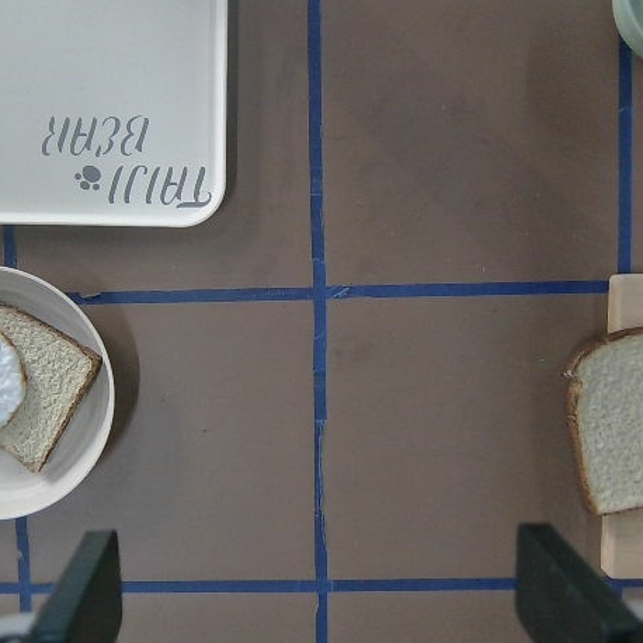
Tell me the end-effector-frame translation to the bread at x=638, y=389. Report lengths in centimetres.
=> Go 26.6 centimetres right, 4.1 centimetres down and 32.6 centimetres forward.
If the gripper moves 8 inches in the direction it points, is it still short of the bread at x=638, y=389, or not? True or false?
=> true
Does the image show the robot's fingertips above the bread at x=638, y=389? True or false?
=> False.
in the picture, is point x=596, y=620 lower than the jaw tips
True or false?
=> True.
